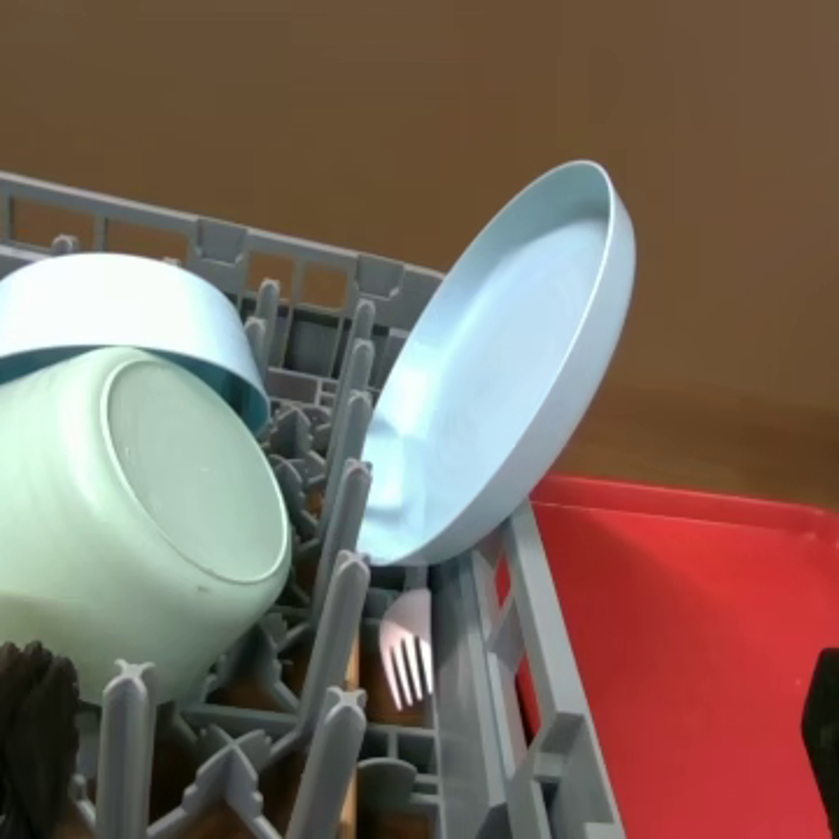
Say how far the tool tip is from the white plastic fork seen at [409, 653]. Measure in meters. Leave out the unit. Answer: 0.204
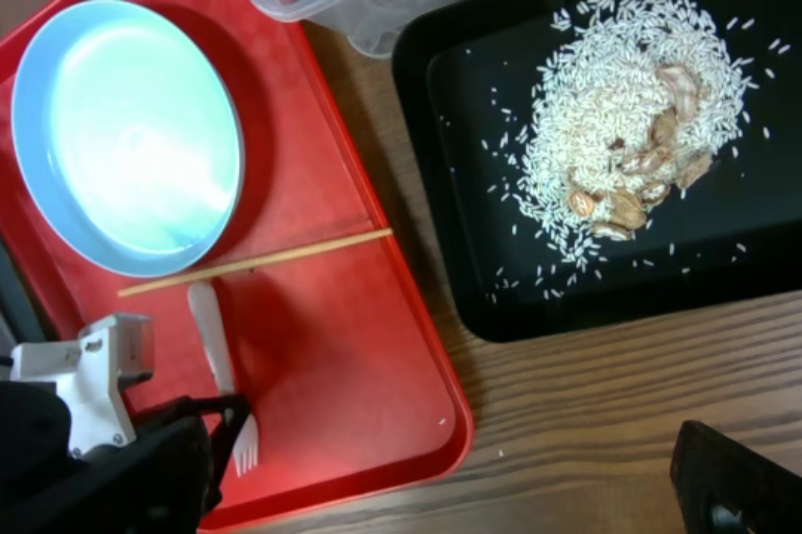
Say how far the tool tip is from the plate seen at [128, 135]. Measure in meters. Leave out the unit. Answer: 0.358
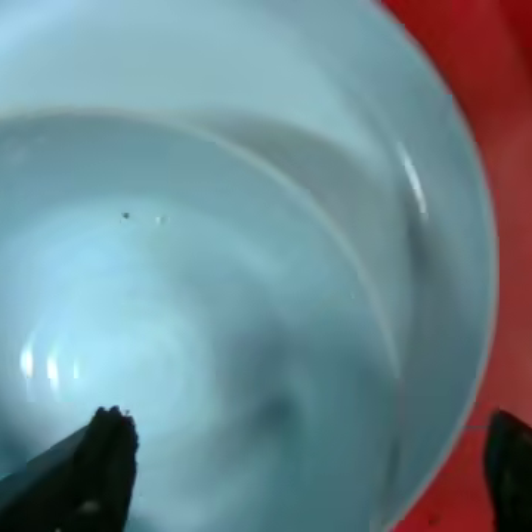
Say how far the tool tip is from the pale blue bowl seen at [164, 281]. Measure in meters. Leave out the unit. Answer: 0.067
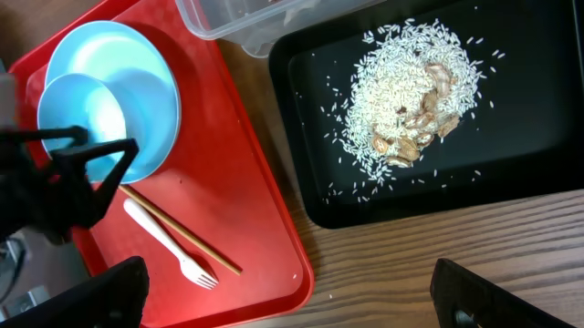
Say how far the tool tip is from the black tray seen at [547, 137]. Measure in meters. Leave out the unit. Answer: 0.290
